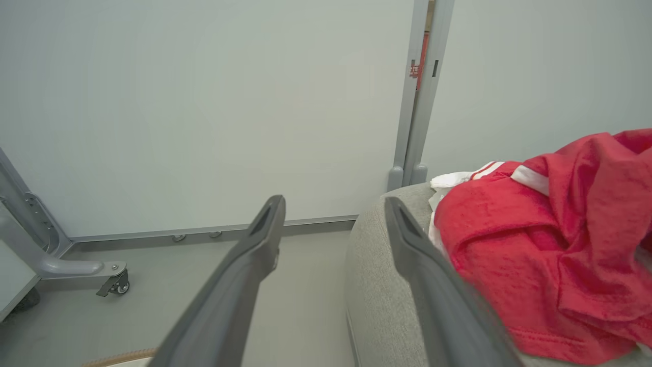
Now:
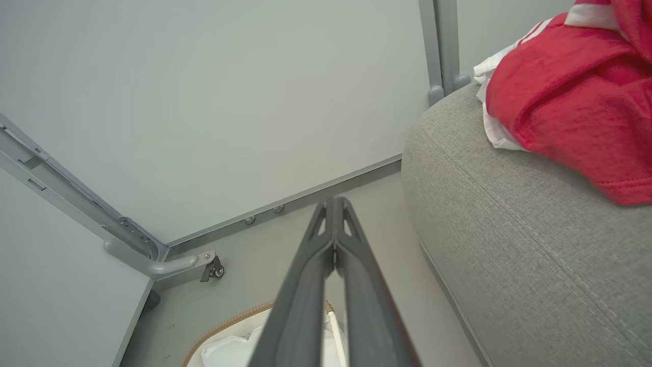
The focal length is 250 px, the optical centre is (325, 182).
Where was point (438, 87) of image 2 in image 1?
[399, 169]
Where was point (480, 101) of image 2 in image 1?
[430, 207]
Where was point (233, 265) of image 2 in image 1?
[141, 284]
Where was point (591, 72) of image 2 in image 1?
[521, 229]
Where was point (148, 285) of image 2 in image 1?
[32, 282]
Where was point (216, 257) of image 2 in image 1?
[125, 270]
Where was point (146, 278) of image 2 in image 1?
[32, 273]
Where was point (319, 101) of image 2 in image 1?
[291, 145]
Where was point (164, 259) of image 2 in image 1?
[61, 255]
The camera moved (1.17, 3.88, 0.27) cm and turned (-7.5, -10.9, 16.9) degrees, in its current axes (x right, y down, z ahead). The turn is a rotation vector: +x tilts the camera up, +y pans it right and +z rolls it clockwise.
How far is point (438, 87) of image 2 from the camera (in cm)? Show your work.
Match in image 1: (399, 169)
Lens distortion: small
Corrected for the turn = (399, 169) rotated by (7.5, 10.9, -16.9) degrees = (443, 103)
Parallax in y = 103 - 87 = 16 px
Pixels from centre = 103 - 182 = -79 px
Depth = (focal length · move down - pixels from centre · move ahead) / parallax = (250 · 3.88 - (-79) · 0.27) / 16 = (970 - (-21.33)) / 16 = 991.33 / 16 = 62.0 cm
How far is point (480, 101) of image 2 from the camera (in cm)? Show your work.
Match in image 1: (430, 207)
Lens distortion: small
Corrected for the turn = (430, 207) rotated by (7.5, 10.9, -16.9) degrees = (490, 133)
Parallax in y = 133 - 101 = 32 px
Pixels from centre = 133 - 182 = -49 px
Depth = (focal length · move down - pixels from centre · move ahead) / parallax = (250 · 3.88 - (-49) · 0.27) / 32 = (970 - (-13.23)) / 32 = 983.23 / 32 = 30.7 cm
